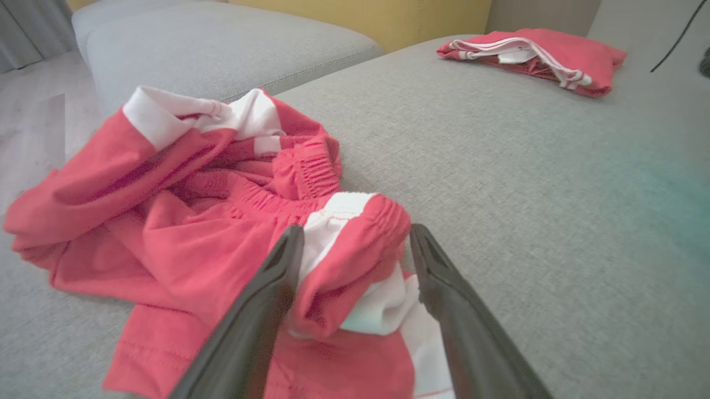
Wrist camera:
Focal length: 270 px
### Please tell me whether the surface at x=59, y=92 or the surface at x=122, y=79 is farther from the camera.
A) the surface at x=59, y=92 B) the surface at x=122, y=79
A

### how far away is the surface at x=625, y=252 from the camera in this shot
A) 0.395 meters B) 0.157 meters C) 0.249 meters D) 0.627 meters
B

### From this vantage point, how far off is the surface at x=621, y=354?
A) 0.123 meters B) 0.068 meters C) 0.223 meters
A

### Estimate the distance from the camera to the surface at x=472, y=305.
A) 0.036 meters B) 0.270 meters C) 0.071 meters D) 0.138 meters
C

